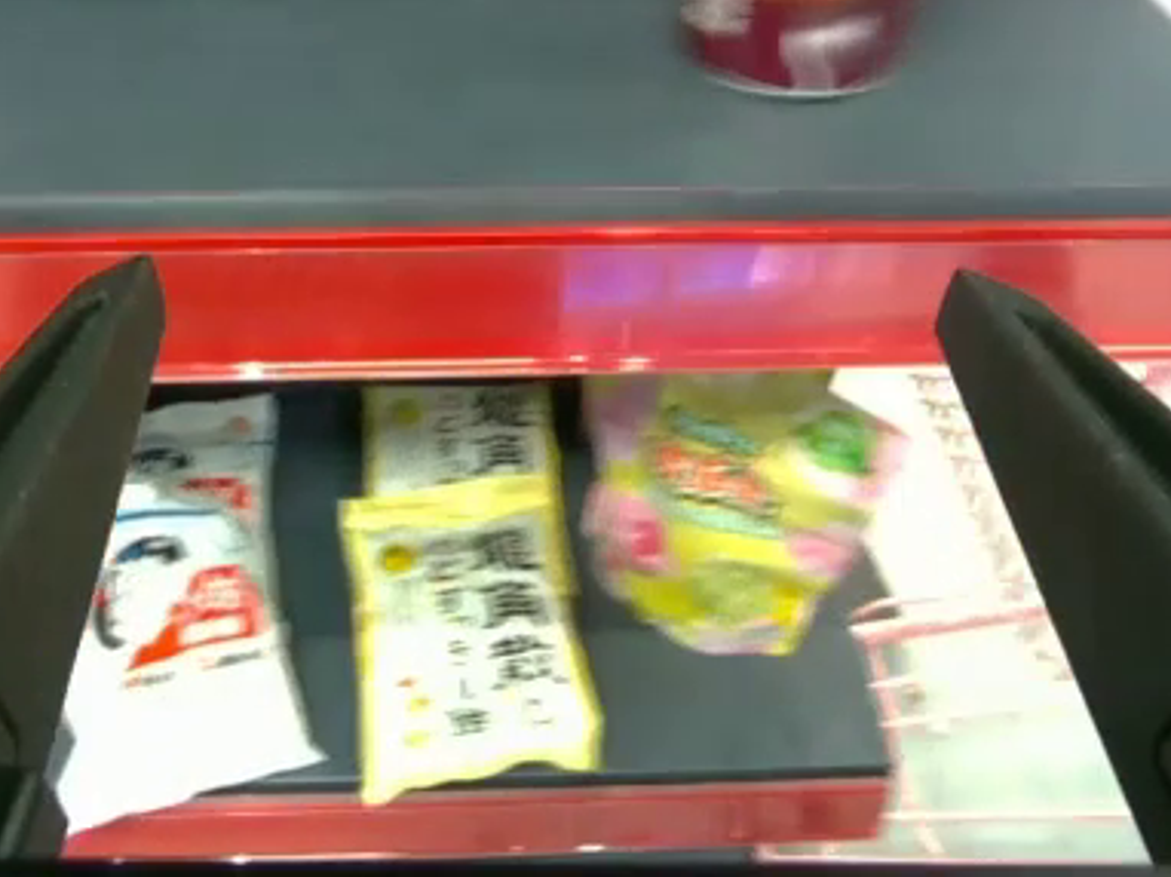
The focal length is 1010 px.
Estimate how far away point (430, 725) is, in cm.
53.3
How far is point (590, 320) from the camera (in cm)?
25.1
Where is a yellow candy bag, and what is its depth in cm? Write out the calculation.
Pixel: (479, 706)
Opposite edges: (358, 652), (570, 618)
Apparent size = sqrt((570 - 358)^2 + (652 - 618)^2) = 215 px
Physical size: about 12.2 cm
Depth = focal length * physical size / apparent size = 1010 * 12.2 / 215 = 57.3 cm
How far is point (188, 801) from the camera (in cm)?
52.1
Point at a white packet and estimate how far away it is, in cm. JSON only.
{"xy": [182, 706], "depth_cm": 52.5}
